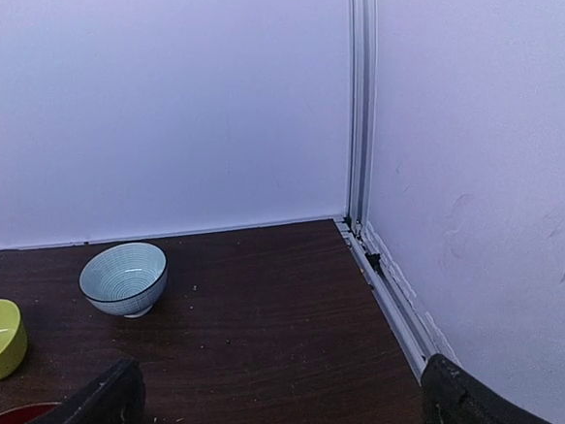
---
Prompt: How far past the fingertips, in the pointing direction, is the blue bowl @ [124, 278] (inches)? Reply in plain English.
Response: I'd say 9.8 inches.

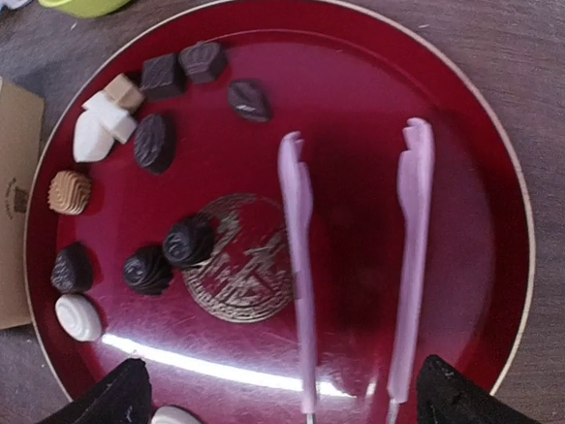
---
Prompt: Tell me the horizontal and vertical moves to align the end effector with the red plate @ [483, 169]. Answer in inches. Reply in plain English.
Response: 4.3 inches to the right and 1.7 inches up in the end effector's frame.

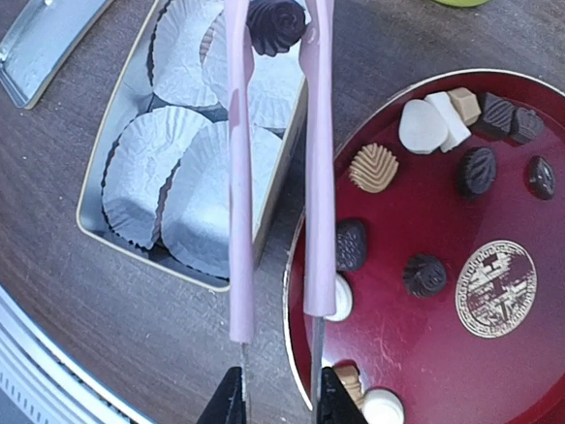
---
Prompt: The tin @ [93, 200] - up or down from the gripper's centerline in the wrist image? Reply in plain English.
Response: Up from the camera's view.

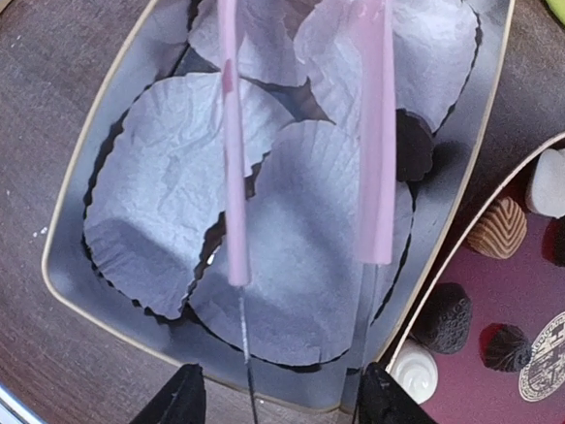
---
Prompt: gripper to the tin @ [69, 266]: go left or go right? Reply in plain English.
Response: Left!

